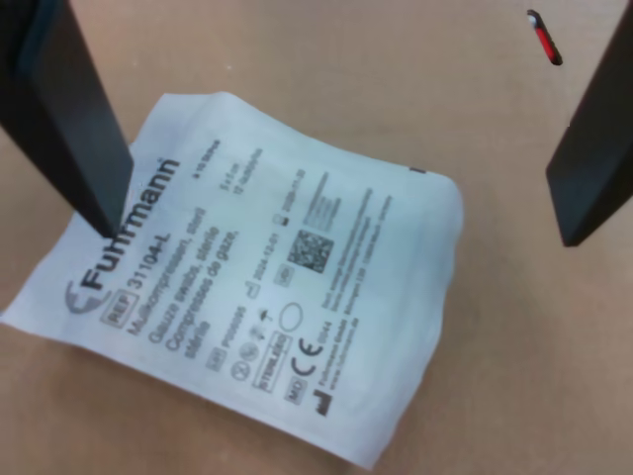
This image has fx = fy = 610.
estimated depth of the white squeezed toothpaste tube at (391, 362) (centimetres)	Not visible.
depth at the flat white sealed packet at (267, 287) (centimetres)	12.3
